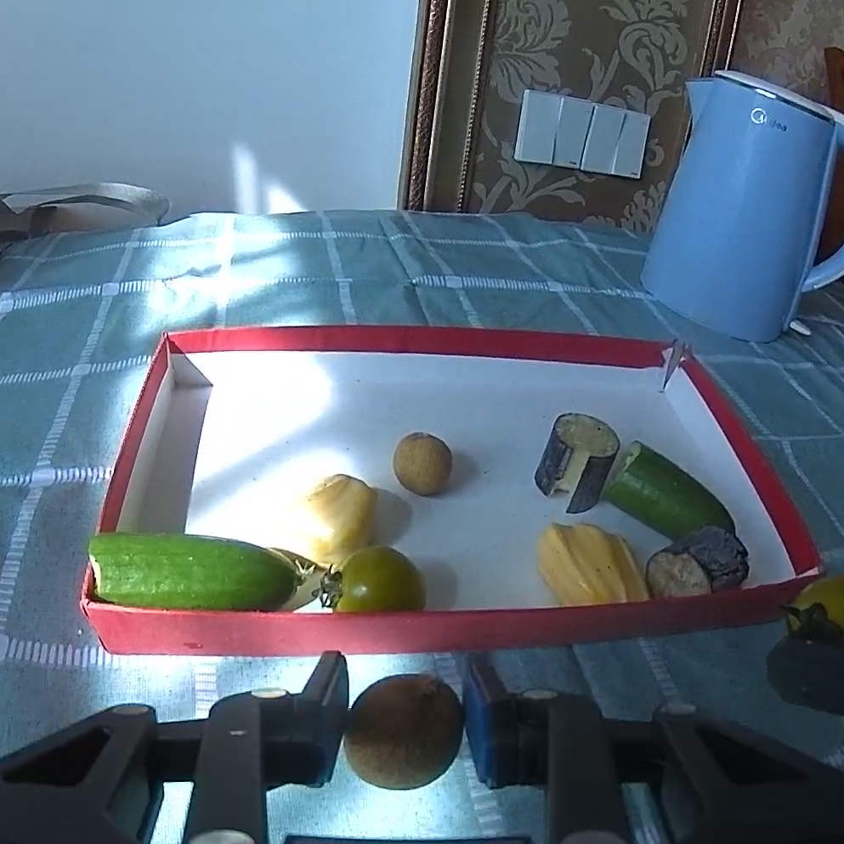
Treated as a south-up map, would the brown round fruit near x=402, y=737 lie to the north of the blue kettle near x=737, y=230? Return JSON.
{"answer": "yes"}
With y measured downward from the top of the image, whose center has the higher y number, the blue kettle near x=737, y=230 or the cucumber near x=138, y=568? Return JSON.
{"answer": "the cucumber"}
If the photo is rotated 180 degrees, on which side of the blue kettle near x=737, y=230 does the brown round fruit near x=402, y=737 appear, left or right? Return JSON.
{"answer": "right"}
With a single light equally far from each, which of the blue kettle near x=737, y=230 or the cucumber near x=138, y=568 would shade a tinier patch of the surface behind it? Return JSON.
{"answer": "the cucumber"}
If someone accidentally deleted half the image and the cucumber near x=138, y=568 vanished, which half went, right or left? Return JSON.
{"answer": "left"}
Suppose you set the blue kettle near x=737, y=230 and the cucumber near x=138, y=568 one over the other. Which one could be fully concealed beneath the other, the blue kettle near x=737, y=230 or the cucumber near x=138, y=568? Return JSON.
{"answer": "the cucumber"}
